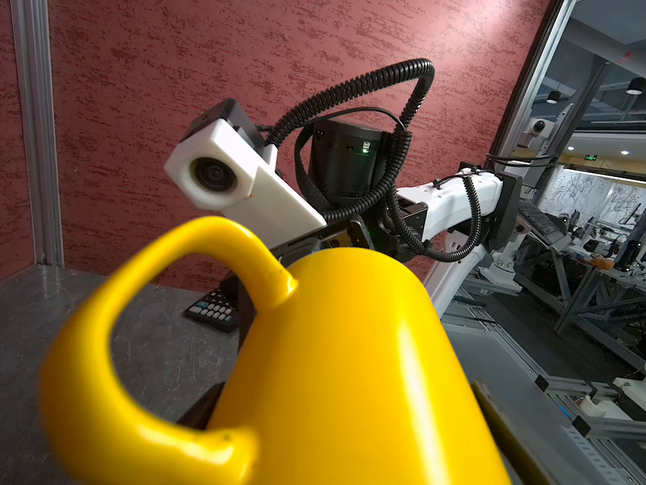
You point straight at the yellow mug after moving 0.002 m right and 0.036 m up.
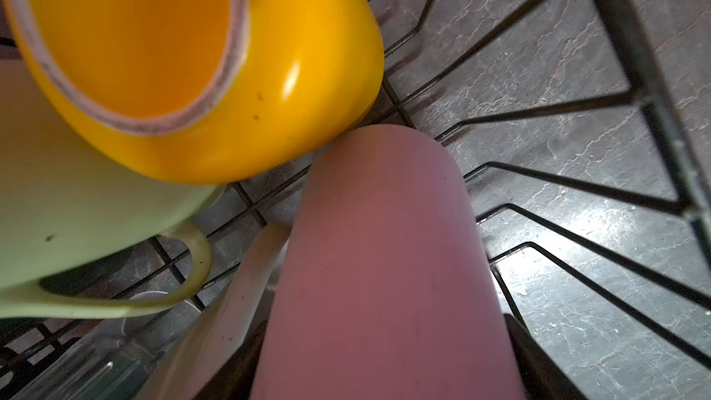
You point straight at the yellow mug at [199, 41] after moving 0.037 m left and 0.084 m up.
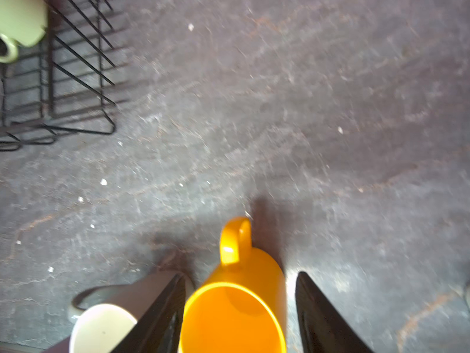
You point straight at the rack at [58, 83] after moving 0.299 m left and 0.065 m up.
